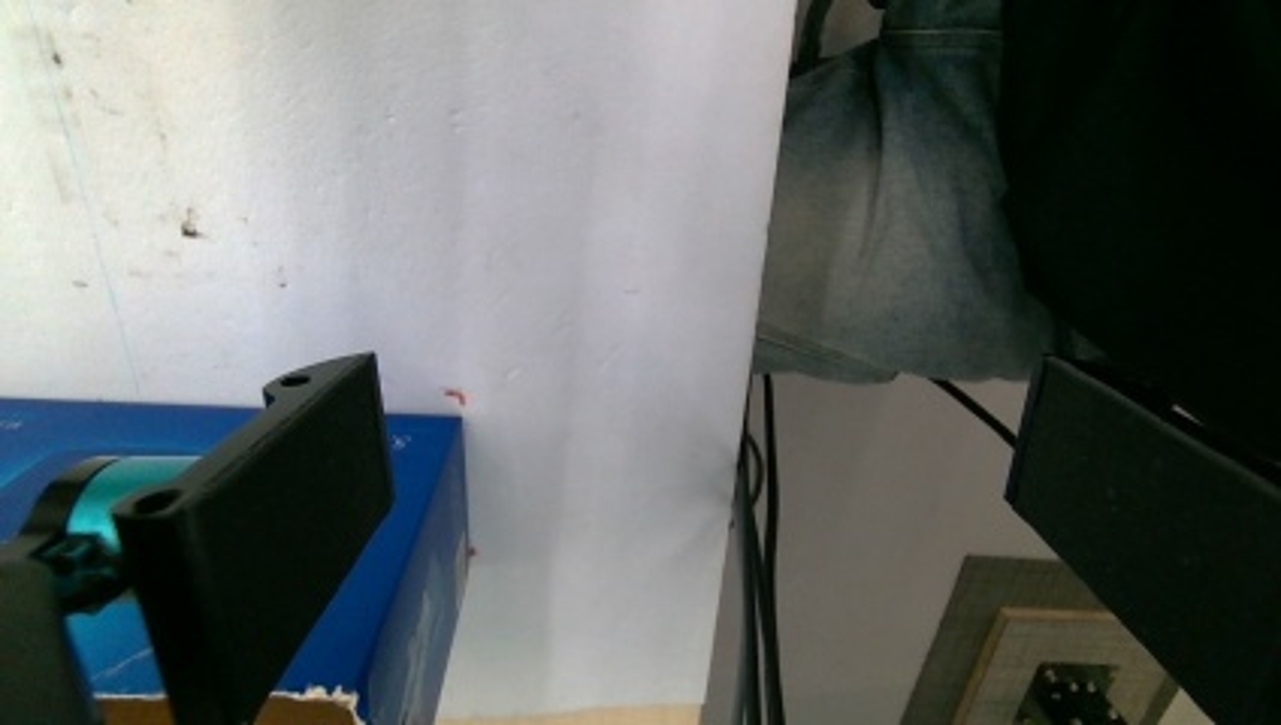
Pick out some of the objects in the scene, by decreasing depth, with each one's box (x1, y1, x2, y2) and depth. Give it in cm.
- blue cardboard box: [0, 399, 468, 725], 20.2 cm
- black plastic part: [1006, 359, 1281, 725], 9.0 cm
- black plastic part: [112, 353, 393, 725], 8.1 cm

